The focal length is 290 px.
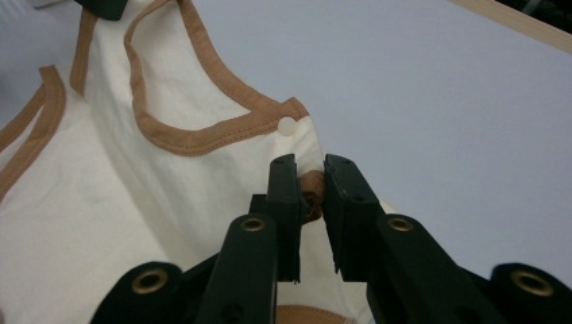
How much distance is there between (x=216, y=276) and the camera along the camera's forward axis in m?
0.055

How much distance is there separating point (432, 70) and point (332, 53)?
9.5cm

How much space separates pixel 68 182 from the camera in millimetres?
194

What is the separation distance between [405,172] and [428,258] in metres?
0.161

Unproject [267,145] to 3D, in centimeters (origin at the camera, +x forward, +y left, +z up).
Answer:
(14.0, 0.8, 0.8)

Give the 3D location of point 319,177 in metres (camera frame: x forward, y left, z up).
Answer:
(0.109, -0.013, -0.005)

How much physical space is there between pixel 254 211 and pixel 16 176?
0.668 feet

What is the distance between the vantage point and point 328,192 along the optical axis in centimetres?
9.6

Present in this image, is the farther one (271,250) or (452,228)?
(452,228)

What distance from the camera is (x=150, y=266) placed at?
0.061m

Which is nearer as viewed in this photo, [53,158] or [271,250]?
[271,250]

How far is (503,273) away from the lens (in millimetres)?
58

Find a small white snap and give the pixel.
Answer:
(288,124)

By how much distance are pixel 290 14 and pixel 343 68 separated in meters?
0.099

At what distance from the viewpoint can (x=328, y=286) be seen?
164mm

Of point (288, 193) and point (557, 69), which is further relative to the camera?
point (557, 69)

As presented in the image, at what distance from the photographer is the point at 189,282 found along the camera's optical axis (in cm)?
6.2

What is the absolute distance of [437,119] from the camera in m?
0.240
